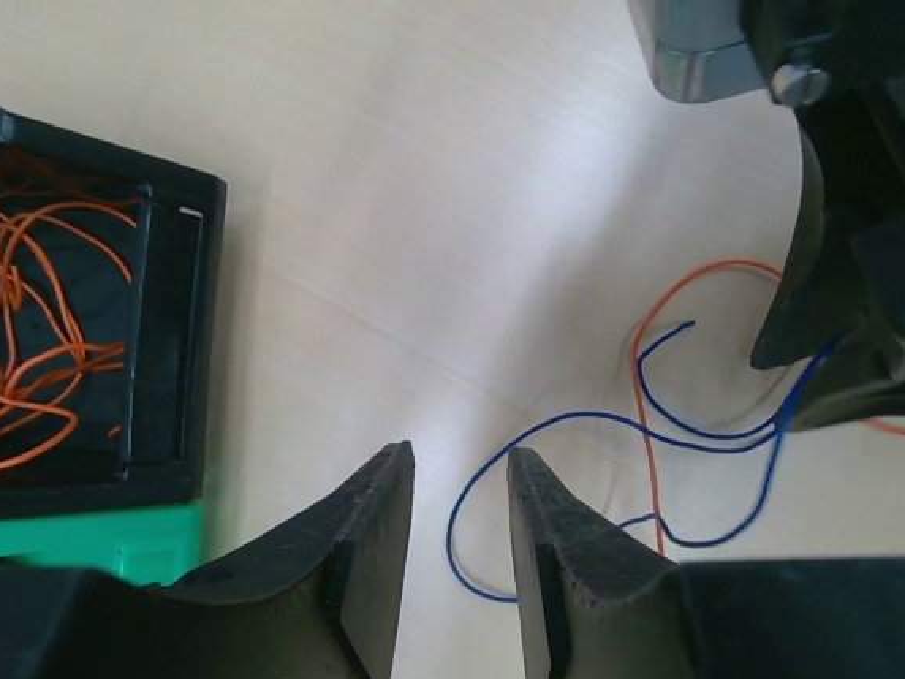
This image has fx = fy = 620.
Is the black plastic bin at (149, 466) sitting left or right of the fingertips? Left
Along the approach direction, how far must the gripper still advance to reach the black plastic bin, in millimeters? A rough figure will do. 32 millimeters
